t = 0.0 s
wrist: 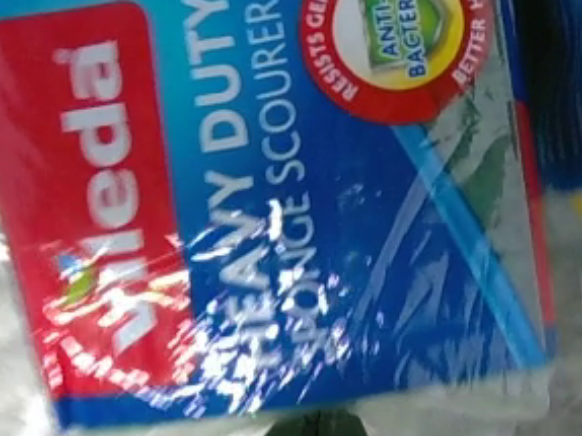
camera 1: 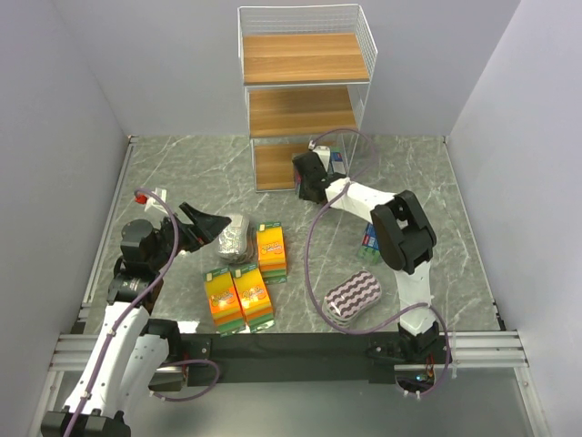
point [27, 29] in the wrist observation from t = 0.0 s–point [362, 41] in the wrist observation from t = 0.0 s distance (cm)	4
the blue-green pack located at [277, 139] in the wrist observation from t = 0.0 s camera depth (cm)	11
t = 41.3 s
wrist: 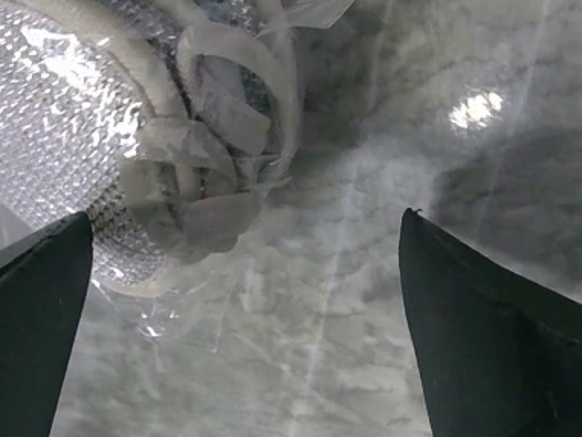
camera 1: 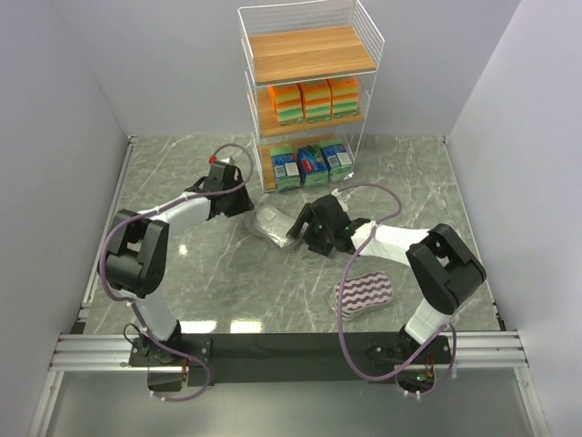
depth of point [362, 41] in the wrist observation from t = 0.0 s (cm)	11
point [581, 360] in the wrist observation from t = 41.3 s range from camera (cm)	7
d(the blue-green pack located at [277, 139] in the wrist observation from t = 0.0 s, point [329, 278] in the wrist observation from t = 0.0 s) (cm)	2
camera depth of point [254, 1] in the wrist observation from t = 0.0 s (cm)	11
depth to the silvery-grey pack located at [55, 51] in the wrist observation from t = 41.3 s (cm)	12
